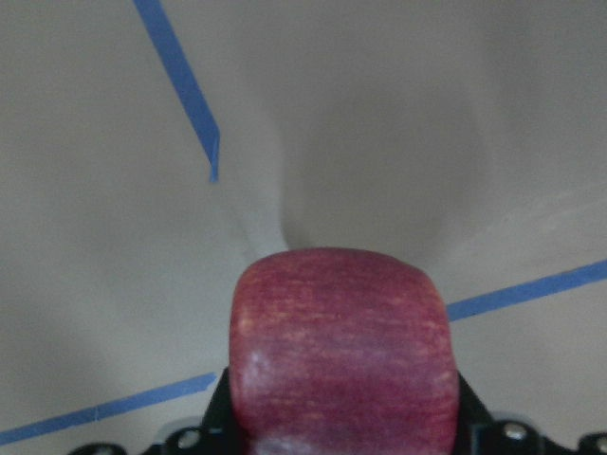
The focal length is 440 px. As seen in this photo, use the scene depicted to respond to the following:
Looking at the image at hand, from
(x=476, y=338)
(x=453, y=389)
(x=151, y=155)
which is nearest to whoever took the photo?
(x=453, y=389)

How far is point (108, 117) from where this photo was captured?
186mm

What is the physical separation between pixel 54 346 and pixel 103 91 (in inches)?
5.71

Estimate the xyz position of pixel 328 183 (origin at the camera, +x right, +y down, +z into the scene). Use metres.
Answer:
(0.010, -0.019, 0.190)

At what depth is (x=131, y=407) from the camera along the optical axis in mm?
253

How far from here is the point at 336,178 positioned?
0.19 meters

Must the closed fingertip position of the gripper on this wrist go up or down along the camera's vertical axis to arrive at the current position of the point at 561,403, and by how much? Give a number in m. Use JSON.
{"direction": "down", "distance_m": 0.033}

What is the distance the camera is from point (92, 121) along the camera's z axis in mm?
188

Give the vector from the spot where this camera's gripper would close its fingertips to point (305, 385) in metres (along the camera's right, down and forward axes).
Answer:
(-0.012, -0.014, -0.039)

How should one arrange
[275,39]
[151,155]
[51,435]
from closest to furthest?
[275,39] < [151,155] < [51,435]

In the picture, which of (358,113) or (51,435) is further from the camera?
(51,435)

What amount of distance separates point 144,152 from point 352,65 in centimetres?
9.5

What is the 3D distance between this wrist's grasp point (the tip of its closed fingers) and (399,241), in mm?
71

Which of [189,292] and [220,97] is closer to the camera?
[220,97]

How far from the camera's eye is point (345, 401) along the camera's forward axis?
120mm

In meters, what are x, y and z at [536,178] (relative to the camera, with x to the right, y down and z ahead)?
(0.095, -0.020, 0.181)

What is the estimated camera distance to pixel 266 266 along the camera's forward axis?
5.48 inches

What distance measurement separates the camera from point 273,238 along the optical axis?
0.20 metres

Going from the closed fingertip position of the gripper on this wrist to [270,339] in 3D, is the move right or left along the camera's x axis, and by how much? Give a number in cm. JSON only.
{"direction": "left", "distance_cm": 2.1}

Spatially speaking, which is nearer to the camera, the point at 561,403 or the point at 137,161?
the point at 137,161

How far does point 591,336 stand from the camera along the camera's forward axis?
209mm

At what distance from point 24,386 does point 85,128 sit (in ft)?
0.54

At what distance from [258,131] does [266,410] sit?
4.33 inches

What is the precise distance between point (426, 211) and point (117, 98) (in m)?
0.14

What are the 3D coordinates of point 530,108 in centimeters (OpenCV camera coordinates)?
(8.7, -4.6, 17.0)

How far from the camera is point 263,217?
0.653 feet

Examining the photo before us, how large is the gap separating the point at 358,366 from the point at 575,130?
12.9 cm
